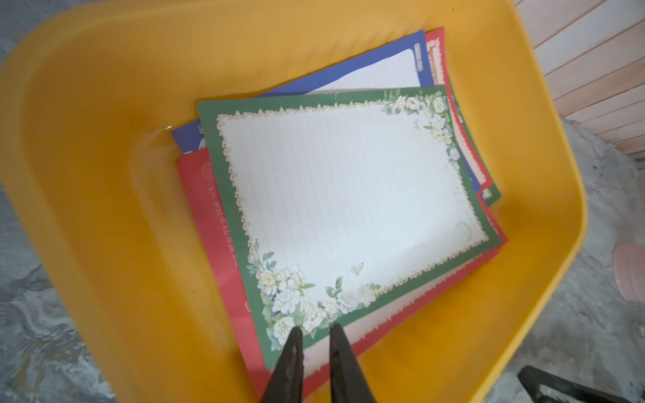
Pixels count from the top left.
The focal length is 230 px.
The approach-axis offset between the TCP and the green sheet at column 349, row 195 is 0.102 m.
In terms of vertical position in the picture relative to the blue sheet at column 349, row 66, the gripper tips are further down.
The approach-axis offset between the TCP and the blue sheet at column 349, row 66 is 0.154 m.
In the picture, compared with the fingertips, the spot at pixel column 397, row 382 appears lower.
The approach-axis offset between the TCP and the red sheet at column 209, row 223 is 0.061 m.
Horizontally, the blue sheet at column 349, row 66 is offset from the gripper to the right.
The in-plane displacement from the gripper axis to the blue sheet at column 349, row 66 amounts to 0.027 m right and 0.100 m up.
